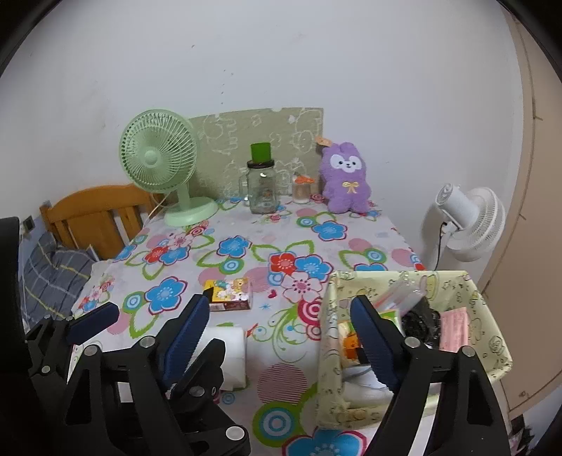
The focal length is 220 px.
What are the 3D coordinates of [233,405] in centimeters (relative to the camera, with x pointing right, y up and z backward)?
(-5.1, -18.3, -18.5)

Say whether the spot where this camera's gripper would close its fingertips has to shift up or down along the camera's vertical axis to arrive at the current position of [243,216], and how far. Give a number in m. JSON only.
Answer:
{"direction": "up", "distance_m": 0.099}

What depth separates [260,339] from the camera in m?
0.264

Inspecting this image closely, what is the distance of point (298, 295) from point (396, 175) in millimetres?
570

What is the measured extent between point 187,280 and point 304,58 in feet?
2.132

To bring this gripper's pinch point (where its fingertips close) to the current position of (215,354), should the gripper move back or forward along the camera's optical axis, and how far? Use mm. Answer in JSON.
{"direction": "back", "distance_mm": 23}

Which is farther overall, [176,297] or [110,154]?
[110,154]

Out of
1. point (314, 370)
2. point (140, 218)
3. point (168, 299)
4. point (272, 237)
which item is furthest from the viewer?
point (140, 218)

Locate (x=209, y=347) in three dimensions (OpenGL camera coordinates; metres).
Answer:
(-0.040, -0.061, -0.109)

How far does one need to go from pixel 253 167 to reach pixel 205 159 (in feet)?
0.733

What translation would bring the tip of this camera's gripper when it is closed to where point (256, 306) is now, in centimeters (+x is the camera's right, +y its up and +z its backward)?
(-3.5, -6.2, -18.5)

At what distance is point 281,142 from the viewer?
603 millimetres

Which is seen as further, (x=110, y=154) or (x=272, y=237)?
(x=110, y=154)

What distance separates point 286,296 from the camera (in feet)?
1.074

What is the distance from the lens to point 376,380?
0.631 feet

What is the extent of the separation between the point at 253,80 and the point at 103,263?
30.19 inches

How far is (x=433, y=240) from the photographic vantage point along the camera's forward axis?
0.771 m

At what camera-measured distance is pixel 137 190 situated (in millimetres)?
631

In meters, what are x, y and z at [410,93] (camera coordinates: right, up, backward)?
(0.419, 0.472, -0.478)

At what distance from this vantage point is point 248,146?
0.610 metres

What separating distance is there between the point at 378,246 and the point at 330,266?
0.427ft

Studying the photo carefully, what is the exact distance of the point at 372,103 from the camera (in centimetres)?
51.8

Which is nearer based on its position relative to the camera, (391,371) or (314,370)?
(391,371)

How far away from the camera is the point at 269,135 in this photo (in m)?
0.593

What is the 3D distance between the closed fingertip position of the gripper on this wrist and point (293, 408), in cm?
15.5

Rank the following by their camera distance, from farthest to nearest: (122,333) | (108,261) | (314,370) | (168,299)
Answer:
(108,261), (168,299), (122,333), (314,370)

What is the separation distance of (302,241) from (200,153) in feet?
1.442
